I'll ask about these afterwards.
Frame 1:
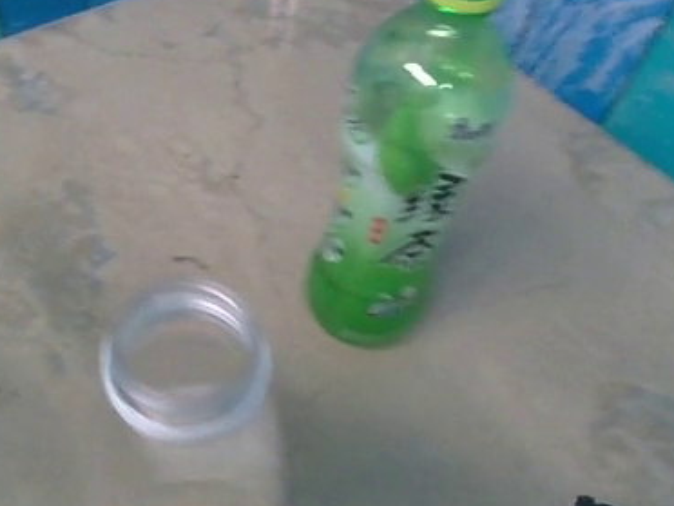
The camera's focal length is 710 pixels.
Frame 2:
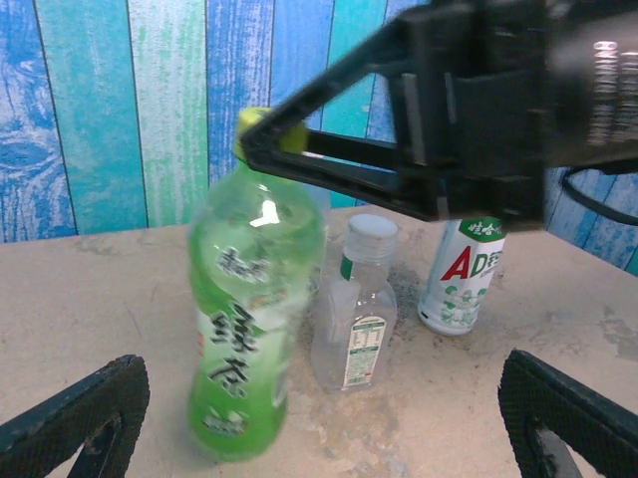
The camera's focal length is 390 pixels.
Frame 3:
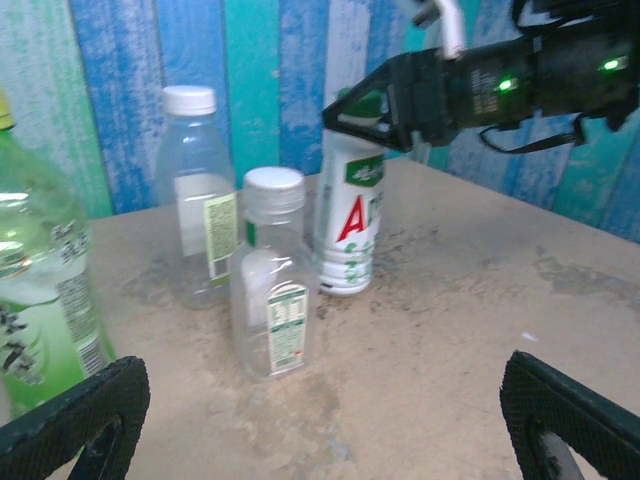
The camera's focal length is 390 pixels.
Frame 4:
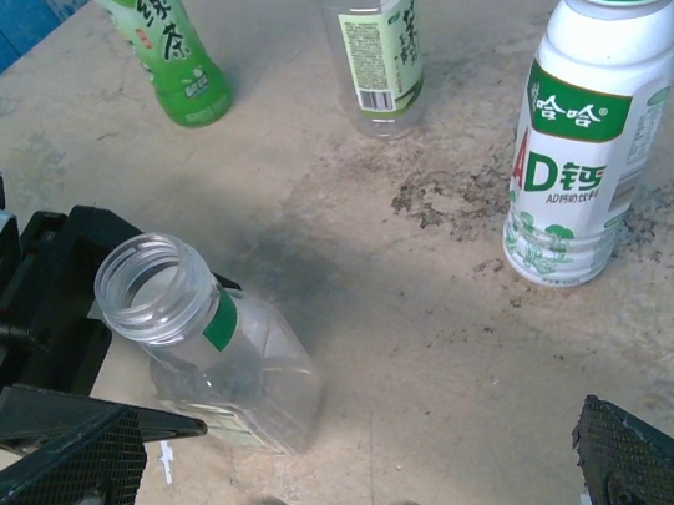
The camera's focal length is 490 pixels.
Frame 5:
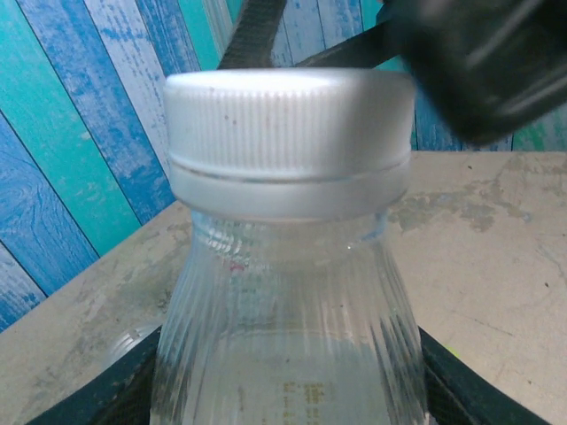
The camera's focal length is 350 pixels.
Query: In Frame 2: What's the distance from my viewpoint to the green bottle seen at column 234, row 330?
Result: Approximately 19.0 cm.
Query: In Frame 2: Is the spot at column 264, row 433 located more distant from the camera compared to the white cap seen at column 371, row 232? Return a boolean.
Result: False
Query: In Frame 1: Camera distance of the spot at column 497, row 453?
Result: Looks like 38.0 cm.
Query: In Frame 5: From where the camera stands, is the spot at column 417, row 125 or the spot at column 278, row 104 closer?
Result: The spot at column 278, row 104 is closest.
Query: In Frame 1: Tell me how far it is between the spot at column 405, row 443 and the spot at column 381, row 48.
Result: My estimate is 20.1 cm.
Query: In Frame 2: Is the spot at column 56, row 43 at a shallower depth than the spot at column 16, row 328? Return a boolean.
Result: False
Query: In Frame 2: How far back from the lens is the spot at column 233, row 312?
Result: Around 18.2 cm.
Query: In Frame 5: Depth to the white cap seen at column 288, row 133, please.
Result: I'd estimate 5.2 cm.
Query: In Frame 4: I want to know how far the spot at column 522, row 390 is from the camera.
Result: I'd estimate 27.8 cm.
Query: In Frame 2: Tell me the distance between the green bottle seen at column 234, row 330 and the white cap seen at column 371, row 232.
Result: 13.9 cm
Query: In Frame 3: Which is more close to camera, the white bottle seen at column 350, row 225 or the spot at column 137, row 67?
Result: The closer one is the white bottle seen at column 350, row 225.
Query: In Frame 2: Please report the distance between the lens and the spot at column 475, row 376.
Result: About 39.4 cm.
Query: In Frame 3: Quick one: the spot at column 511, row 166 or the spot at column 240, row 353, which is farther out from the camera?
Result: The spot at column 511, row 166 is farther.
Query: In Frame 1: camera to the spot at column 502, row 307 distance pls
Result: Approximately 44.5 cm.
